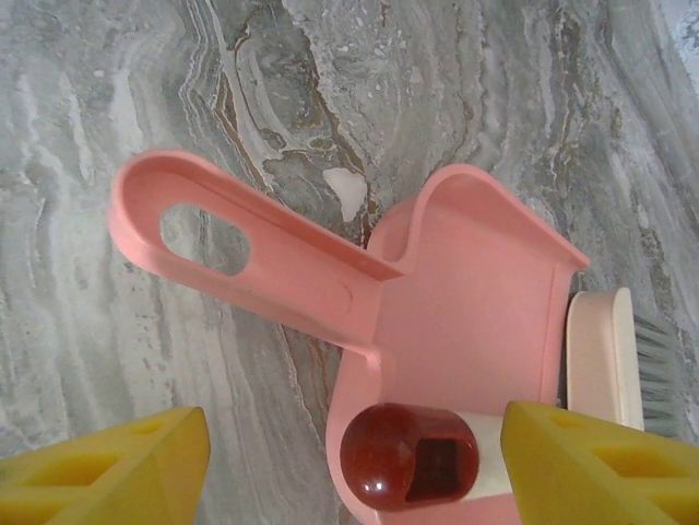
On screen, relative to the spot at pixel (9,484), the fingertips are higher.
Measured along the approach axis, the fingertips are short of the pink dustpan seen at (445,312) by 3.2in.
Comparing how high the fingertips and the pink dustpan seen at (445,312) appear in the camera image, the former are lower.
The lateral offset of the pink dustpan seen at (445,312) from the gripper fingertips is 1.5in to the right.
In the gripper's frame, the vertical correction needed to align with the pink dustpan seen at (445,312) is 0.9in down.
